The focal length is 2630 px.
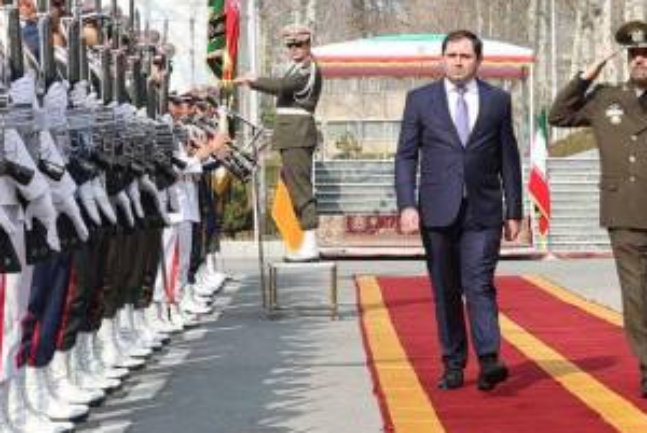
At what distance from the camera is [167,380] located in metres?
14.7

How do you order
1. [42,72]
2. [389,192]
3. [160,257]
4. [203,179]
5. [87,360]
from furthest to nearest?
[389,192] > [203,179] > [160,257] > [87,360] > [42,72]

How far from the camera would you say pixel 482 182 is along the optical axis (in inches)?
547

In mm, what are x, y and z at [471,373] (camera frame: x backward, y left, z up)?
(-14677, -820, -874)

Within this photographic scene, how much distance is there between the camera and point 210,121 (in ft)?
74.5

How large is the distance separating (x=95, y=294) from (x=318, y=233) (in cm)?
1810

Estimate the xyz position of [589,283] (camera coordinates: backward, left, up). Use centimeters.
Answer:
(-2481, -250, -63)

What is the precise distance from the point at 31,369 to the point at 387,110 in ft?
80.5

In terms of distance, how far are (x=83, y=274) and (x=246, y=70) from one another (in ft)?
109

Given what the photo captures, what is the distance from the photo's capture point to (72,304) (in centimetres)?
1273

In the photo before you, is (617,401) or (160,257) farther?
(160,257)

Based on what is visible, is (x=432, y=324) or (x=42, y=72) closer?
(x=42, y=72)

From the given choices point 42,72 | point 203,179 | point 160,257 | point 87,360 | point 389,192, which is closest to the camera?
point 42,72

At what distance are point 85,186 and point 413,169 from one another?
2.08 metres

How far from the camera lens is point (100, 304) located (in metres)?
13.7

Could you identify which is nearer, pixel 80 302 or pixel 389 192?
pixel 80 302

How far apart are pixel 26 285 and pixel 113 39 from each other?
3.96 m

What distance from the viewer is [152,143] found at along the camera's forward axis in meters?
15.3

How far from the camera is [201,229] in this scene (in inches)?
875

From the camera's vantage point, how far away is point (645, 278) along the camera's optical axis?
13491 mm

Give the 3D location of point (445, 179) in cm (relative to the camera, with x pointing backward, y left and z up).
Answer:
(-1390, -64, 19)

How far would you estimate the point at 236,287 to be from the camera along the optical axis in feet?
81.6

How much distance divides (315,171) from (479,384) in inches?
746
